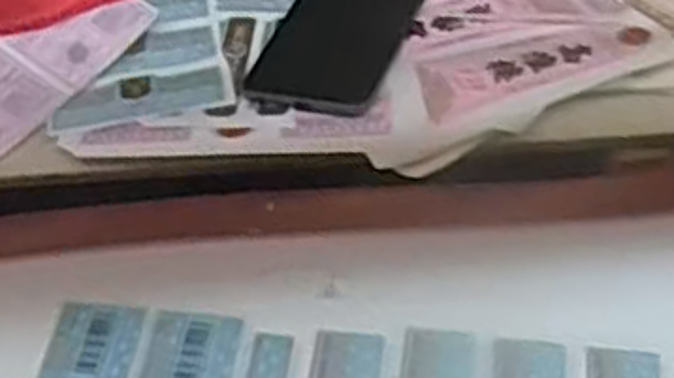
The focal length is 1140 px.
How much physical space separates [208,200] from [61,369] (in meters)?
0.116

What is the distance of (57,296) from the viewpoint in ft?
1.881

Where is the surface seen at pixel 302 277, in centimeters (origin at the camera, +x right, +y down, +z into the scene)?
(-1.8, 4.4, 57.3)

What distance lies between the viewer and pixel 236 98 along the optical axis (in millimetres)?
634

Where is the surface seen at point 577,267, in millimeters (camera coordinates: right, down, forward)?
(119, 39, 567)

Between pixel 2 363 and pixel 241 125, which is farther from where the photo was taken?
pixel 241 125

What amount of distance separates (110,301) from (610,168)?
26.9cm

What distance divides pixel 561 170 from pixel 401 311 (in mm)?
118

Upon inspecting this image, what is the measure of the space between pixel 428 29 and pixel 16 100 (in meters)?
0.240

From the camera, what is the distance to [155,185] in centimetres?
60.8

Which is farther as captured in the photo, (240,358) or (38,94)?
(38,94)

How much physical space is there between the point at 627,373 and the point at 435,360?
0.089 m

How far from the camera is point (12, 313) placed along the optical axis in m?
0.567

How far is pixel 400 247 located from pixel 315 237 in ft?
0.143

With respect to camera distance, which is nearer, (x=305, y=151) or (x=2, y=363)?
(x=2, y=363)

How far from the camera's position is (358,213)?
586 mm

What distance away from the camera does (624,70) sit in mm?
627

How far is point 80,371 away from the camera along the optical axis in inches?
21.47

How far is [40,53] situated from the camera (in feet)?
2.138

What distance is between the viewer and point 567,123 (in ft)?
2.010

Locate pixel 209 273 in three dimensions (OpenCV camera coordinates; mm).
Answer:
(-64, 43, 577)
